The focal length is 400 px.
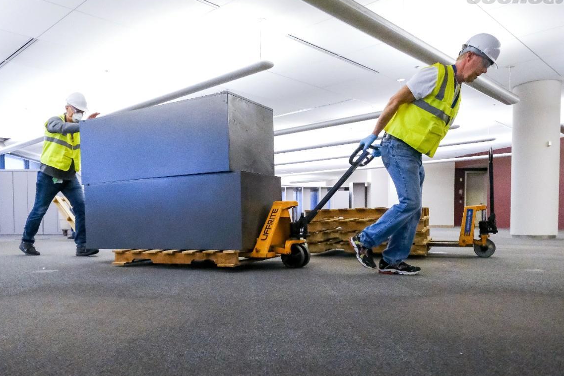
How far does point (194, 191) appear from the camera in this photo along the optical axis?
389 centimetres

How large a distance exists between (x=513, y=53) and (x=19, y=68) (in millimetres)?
9995

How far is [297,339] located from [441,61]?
6.36 m

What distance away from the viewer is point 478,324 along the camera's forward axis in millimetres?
1815

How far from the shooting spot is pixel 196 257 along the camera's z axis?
3852mm

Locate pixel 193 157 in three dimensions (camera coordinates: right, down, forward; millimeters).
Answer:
(-867, -294, 3878)

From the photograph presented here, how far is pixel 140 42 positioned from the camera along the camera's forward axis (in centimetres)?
701

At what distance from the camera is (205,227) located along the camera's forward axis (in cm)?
383

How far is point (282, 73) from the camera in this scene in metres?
8.64

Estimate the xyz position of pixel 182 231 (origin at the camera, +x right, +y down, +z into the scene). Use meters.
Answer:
(-1.00, 0.44, 3.96)

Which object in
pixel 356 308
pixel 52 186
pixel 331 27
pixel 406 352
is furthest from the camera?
pixel 331 27

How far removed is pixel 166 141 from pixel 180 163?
11.7 inches

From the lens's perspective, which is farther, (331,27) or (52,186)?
(331,27)

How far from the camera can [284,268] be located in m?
3.93

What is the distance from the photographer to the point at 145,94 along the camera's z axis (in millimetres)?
9945

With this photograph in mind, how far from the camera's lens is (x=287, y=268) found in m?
3.92

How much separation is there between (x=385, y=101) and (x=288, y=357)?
10335 mm

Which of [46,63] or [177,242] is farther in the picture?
[46,63]

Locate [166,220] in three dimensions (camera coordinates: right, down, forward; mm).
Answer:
(-1183, 338, 4035)

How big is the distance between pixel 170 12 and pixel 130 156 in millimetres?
2900

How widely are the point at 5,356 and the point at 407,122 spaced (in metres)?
2.89

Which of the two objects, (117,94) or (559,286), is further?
(117,94)

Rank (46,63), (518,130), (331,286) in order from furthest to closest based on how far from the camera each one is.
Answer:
1. (518,130)
2. (46,63)
3. (331,286)
